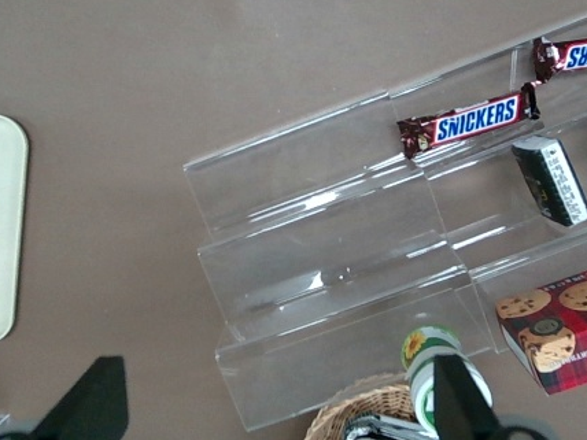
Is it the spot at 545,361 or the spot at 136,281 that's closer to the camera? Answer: the spot at 545,361
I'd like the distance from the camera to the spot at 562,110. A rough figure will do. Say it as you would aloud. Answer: five hundred thirty-five millimetres
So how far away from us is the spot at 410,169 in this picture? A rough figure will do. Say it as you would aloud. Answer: five hundred fifty-five millimetres
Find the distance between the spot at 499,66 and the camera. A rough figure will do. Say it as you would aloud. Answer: five hundred forty-four millimetres
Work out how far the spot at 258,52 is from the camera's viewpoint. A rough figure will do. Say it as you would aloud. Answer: five hundred fifty-eight millimetres
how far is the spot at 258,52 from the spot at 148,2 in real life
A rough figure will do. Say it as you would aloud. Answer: one hundred twenty-three millimetres
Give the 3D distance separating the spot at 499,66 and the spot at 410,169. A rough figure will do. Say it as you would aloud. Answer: one hundred forty-two millimetres
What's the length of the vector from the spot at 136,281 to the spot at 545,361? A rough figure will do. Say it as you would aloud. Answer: four hundred nineteen millimetres
